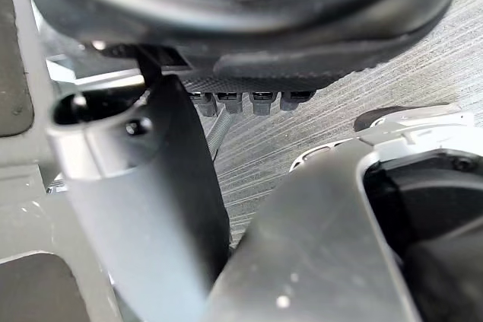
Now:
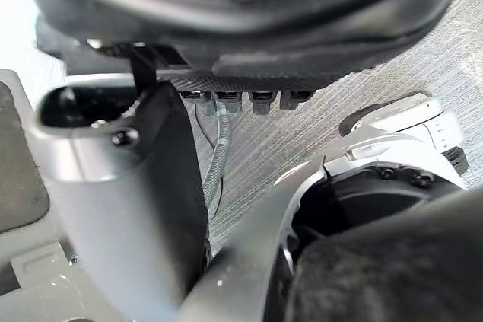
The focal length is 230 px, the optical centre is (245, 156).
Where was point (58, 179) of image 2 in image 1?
moved
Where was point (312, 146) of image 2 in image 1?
[320, 133]
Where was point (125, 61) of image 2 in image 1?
moved
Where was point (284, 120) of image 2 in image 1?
hidden
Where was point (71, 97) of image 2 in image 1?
moved
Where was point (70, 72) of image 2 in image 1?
moved
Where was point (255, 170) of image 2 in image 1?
[255, 143]
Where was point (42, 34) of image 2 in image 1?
moved
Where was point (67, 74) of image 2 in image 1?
moved
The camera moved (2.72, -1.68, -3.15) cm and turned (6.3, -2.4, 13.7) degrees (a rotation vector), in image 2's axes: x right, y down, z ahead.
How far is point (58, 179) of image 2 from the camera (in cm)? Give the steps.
Same point in image 1: it moved, so can't triangulate
Depth by eye ≈ 4.6 cm
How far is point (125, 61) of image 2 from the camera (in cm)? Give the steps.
Same point in image 1: it moved, so can't triangulate
Depth by eye ≈ 5.2 cm
